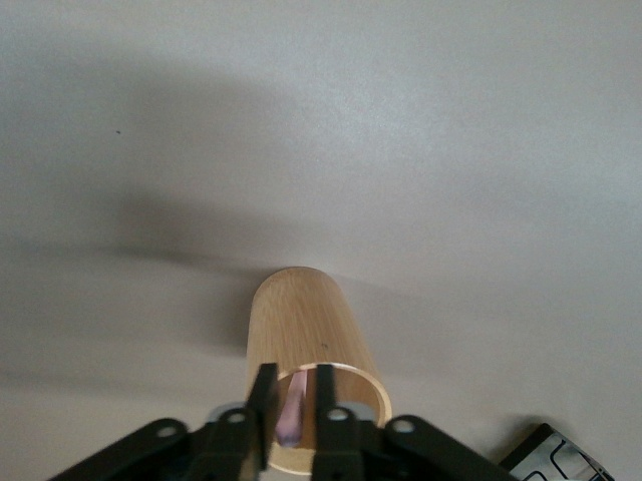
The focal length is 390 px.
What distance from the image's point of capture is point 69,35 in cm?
23.4

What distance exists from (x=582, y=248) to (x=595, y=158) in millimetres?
77

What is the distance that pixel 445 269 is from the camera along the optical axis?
324 mm

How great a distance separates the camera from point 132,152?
262 millimetres

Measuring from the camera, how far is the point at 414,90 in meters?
0.272

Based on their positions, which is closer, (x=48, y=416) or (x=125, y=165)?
(x=125, y=165)

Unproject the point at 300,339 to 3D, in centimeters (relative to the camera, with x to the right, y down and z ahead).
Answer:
(-1.3, 5.3, 21.1)

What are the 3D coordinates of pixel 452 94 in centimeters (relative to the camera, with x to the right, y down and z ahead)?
(9.3, -10.6, 27.7)

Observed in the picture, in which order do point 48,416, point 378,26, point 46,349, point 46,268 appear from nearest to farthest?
point 378,26
point 46,268
point 46,349
point 48,416

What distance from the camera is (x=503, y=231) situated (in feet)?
1.048

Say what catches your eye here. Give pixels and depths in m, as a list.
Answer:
- pale pink chopstick (293,411): 0.174 m
- wooden tube holder (301,320): 0.229 m

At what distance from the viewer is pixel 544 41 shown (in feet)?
0.894

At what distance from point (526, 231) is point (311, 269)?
0.597ft

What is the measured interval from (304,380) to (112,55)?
0.228 metres

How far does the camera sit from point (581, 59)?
0.919ft

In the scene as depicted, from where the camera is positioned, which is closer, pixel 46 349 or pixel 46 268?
pixel 46 268

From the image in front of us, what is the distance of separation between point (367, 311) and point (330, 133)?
0.149m

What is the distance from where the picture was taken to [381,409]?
0.206 m
